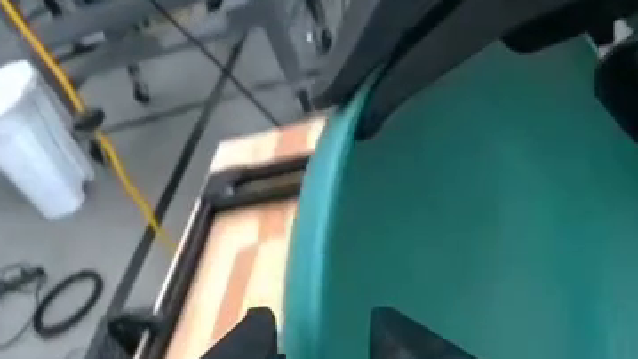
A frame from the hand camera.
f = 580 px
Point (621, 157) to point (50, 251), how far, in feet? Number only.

9.4

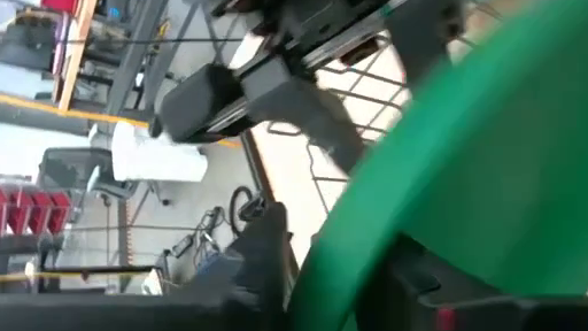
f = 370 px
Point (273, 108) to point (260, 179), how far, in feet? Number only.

1.8

